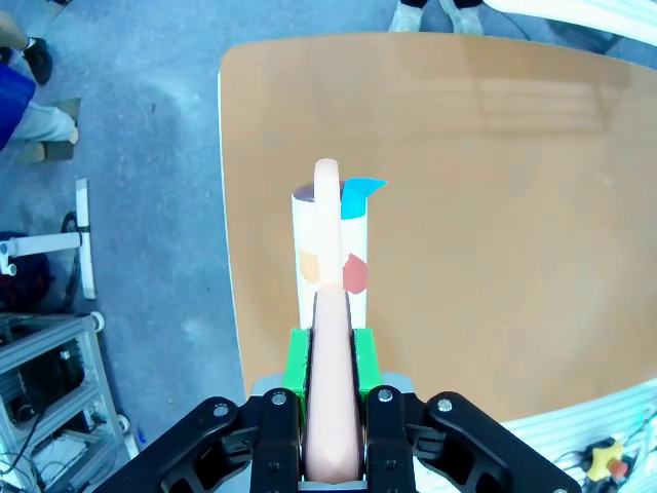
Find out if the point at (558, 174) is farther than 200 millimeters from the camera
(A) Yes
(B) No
A
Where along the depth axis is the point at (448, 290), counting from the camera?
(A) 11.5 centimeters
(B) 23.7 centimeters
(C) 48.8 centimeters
C
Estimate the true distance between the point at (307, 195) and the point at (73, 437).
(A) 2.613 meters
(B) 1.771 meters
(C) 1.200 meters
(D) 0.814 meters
B
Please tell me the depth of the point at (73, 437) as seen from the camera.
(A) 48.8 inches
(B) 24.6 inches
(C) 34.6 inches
A
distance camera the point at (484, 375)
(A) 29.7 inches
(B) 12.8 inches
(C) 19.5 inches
C
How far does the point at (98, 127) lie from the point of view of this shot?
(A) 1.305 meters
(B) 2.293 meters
A
